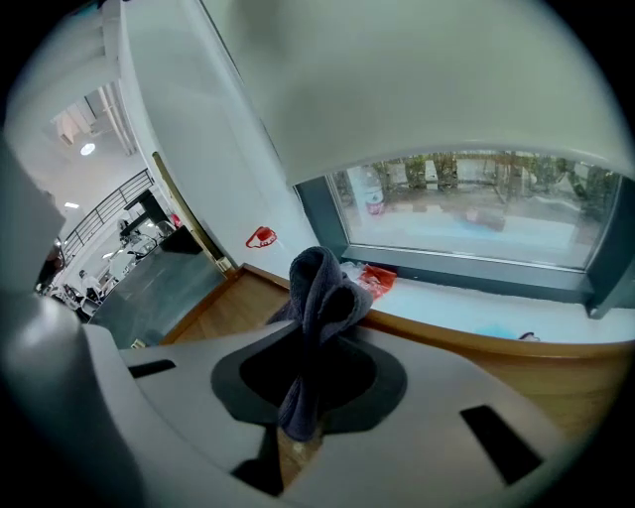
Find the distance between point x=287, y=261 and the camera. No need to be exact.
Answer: It's 42 centimeters away.
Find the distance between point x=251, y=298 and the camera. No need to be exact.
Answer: It's 22 centimeters away.
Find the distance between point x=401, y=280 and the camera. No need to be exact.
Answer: It's 43 centimeters away.
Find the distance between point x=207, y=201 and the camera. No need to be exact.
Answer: It's 26 centimeters away.
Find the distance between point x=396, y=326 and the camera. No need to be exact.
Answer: It's 10 centimeters away.
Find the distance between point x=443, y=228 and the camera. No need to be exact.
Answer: It's 48 centimeters away.
